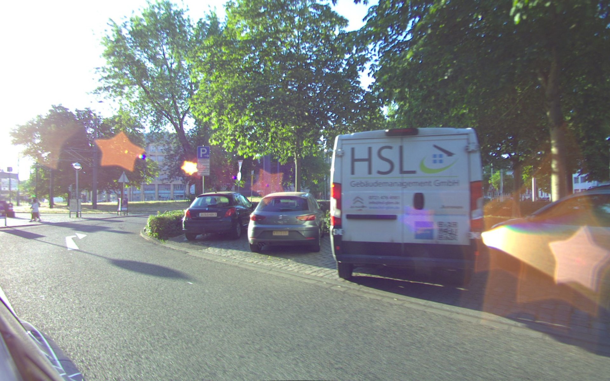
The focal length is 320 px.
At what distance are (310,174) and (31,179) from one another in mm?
51229

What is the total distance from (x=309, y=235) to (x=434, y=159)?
3581 millimetres

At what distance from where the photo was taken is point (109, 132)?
45.7 meters

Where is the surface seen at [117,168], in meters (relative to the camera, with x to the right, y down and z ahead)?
(-26.53, -2.93, 45.95)

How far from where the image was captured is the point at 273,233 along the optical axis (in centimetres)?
708

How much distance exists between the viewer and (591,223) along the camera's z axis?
430 cm

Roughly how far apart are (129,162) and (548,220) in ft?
195

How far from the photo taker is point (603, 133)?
28.1 ft

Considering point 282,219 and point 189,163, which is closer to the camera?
point 282,219

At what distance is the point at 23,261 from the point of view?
24.2 ft

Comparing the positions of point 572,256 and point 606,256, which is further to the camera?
point 572,256

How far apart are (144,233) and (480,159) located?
450 inches

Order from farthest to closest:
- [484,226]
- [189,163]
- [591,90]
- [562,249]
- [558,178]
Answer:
[189,163]
[558,178]
[591,90]
[562,249]
[484,226]

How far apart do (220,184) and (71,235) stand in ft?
73.1

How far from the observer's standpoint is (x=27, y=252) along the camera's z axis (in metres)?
8.55

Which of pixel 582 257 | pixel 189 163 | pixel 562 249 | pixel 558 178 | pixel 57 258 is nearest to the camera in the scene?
pixel 582 257

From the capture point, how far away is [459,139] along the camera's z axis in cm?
418

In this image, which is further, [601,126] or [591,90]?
[601,126]

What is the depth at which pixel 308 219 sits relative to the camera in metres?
7.25

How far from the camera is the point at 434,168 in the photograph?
4213mm

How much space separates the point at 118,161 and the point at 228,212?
43630 mm

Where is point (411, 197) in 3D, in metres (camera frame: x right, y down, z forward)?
(1.49, 0.10, 4.25)

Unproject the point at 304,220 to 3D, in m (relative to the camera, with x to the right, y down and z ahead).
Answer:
(0.11, 0.69, 7.20)
